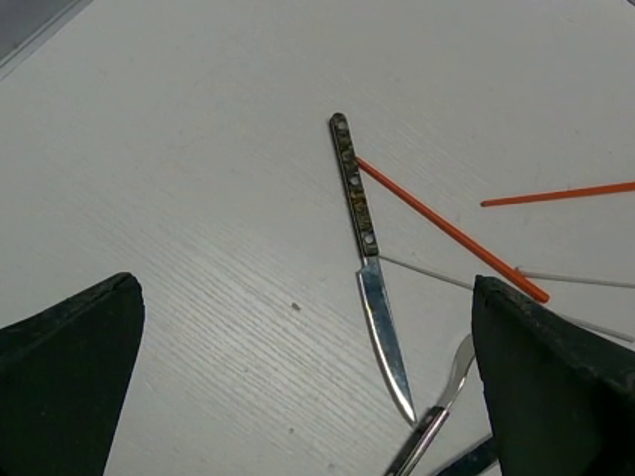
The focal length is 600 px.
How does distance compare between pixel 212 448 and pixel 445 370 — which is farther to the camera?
pixel 445 370

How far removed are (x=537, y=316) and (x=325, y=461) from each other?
30.1 centimetres

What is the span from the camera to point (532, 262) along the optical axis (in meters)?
0.475

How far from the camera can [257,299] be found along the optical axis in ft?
1.315

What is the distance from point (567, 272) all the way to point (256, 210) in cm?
26.0

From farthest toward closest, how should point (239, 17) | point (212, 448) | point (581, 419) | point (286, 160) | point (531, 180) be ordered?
point (531, 180) > point (239, 17) > point (286, 160) > point (212, 448) > point (581, 419)

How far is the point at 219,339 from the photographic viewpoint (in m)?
0.385

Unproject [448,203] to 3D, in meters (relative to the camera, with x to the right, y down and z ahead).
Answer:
(0.104, -0.028, 0.469)

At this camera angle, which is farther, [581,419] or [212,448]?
[212,448]

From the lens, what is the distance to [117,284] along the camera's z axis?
0.135m

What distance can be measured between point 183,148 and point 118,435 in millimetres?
193

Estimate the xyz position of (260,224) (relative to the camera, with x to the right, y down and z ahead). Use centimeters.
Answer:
(-4.0, -1.0, 41.8)

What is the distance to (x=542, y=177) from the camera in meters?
0.506

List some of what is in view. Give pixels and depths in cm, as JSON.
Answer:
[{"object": "dark-handled fork", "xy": [405, 458], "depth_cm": 39.3}, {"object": "dark-handled knife", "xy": [368, 247], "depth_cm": 43.1}]

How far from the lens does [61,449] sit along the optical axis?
0.107m

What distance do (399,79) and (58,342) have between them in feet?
1.424

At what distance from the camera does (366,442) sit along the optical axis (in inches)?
15.41

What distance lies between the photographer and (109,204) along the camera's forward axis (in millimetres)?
392
